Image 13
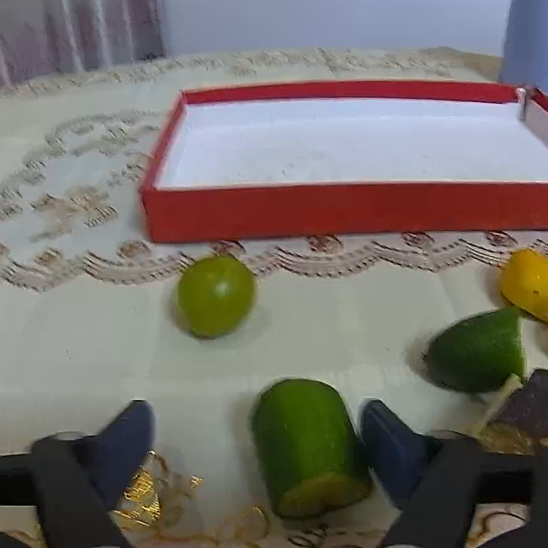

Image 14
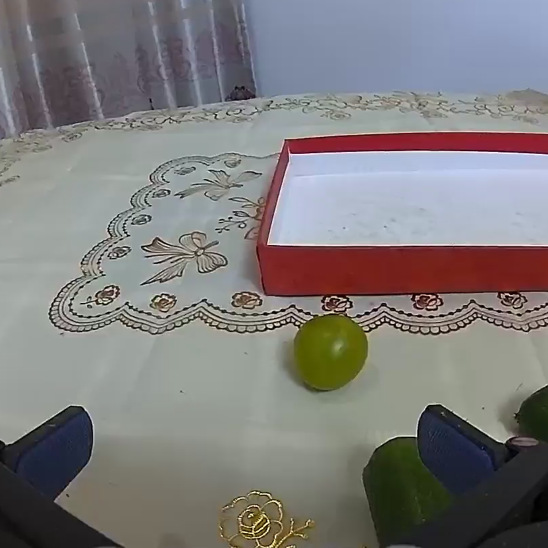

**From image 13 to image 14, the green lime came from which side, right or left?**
left

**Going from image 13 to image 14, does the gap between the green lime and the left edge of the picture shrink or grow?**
grow

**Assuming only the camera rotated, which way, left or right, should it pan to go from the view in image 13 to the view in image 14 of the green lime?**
left

